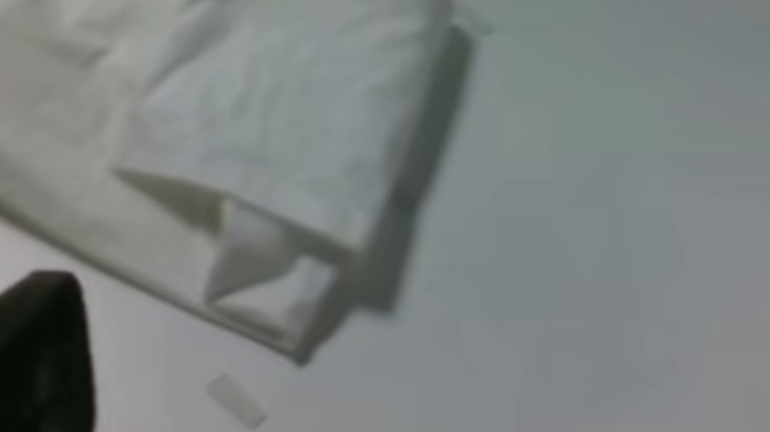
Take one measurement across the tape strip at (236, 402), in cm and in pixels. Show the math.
True size: about 2.8 cm
Opposite edges: (213, 379), (259, 424)
Size in the image = sqrt((259 - 213)^2 + (424 - 379)^2) = 64 px
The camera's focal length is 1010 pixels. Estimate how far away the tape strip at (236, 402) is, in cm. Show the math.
Distance = focal length * true size / size in the image = 1010 * 2.8 / 64 = 44.2 cm
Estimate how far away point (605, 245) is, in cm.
50.8
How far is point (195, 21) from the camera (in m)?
0.559
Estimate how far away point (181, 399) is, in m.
0.419
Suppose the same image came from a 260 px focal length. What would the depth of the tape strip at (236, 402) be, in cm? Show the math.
Distance = focal length * true size / size in the image = 260 * 2.8 / 64 = 11.4 cm
